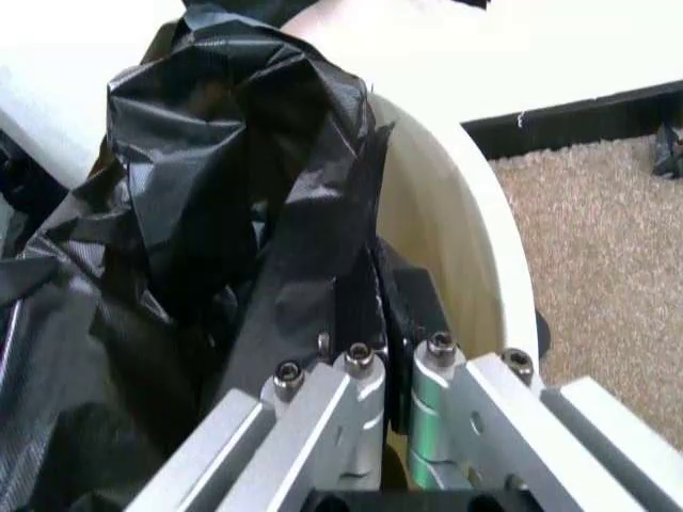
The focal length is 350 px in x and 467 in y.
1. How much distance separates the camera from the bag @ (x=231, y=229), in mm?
Looks like 201 mm.
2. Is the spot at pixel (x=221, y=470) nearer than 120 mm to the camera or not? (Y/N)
Y
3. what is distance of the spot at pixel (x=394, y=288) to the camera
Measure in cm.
Its depth is about 11.0 cm.
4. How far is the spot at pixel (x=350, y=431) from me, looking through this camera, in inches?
3.2 in from the camera.
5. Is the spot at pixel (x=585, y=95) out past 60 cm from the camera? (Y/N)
N
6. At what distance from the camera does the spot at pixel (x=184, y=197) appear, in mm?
I'd say 190 mm.
